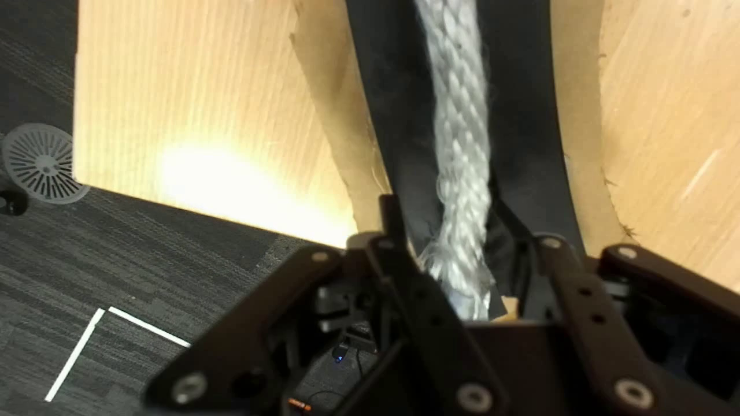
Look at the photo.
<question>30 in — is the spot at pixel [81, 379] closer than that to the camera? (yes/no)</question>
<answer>No.</answer>
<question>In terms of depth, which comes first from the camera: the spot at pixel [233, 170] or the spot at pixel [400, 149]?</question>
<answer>The spot at pixel [400, 149].</answer>
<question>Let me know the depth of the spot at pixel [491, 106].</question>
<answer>6.1 in.</answer>
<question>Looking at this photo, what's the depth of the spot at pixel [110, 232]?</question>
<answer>48.1 in.</answer>
